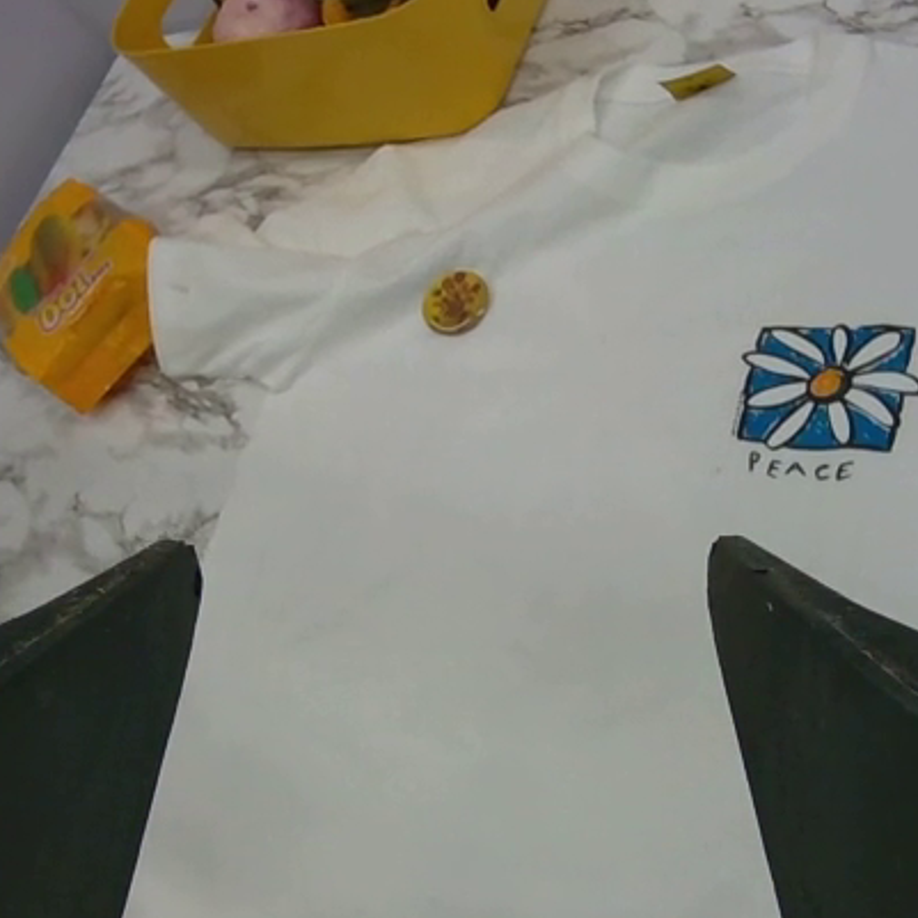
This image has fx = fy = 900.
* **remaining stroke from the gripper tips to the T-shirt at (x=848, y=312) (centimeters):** 26
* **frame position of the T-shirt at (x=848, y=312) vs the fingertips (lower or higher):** higher
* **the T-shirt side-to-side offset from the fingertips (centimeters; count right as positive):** +19
